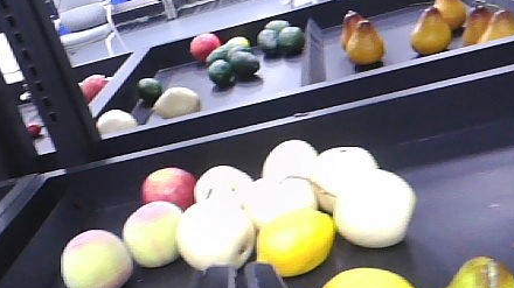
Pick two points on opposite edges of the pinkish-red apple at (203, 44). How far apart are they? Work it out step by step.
Actual size ~ 8.0 cm
Edges: (193, 56), (213, 34)
Size in the image = sqrt((213 - 193)**2 + (56 - 34)**2) = 30 px
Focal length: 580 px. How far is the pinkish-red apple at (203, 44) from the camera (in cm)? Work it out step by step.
Distance = focal length * actual size / size in the image = 580 * 8.0 / 30 = 154.7 cm
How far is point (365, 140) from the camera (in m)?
0.825
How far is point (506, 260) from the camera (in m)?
0.538
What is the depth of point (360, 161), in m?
0.662
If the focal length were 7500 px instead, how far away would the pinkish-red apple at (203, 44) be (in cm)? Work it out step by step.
Distance = focal length * actual size / size in the image = 7500 * 8.0 / 30 = 2000.0 cm
